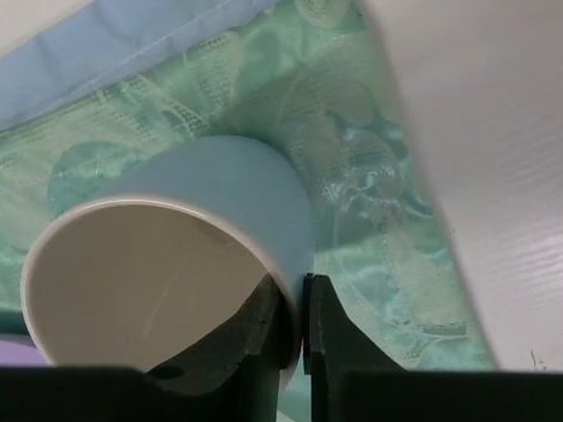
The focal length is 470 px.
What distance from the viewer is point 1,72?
23.0cm

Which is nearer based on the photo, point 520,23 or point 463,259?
point 520,23

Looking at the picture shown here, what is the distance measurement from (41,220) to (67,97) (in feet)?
0.226

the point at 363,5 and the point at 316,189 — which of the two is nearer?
the point at 363,5

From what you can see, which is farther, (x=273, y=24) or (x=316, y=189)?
(x=316, y=189)

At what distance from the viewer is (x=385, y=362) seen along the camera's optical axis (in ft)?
0.260

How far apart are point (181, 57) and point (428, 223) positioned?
13.3cm

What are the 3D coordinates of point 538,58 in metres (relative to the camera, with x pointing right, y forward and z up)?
(0.102, 0.181, 0.061)

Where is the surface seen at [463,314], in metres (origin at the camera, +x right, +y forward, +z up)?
(0.090, 0.226, -0.051)

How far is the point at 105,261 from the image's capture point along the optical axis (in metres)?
0.167

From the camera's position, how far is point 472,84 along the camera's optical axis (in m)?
0.190

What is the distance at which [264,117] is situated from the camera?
21.2cm

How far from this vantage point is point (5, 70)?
9.02 inches

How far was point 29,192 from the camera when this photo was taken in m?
0.249

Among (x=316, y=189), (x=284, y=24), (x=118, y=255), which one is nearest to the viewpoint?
(x=118, y=255)

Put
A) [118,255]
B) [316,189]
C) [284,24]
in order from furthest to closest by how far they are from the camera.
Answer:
[316,189]
[284,24]
[118,255]

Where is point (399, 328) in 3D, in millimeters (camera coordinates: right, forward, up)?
(61, 236, -60)

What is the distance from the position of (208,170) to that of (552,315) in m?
0.177

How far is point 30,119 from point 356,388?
24.3 centimetres

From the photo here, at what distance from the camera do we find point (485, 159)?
19.9 cm

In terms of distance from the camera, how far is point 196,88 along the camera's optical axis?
0.214 meters

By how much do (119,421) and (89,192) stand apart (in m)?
0.221
